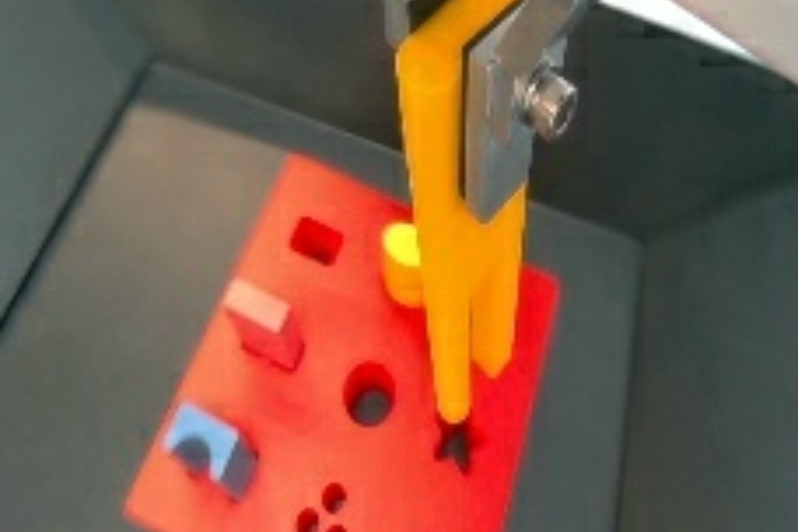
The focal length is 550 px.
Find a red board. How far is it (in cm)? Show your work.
Location: (274, 425)
Edges: (202, 347), (508, 493)
Apparent size = sqrt((508 - 202)**2 + (493 - 347)**2) = 339 px
Actual size ~ 22.5 cm
Depth = focal length * actual size / apparent size = 550 * 22.5 / 339 = 36.5 cm
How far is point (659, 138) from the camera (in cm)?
43.9
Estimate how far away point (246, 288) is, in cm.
34.7
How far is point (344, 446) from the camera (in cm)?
36.7
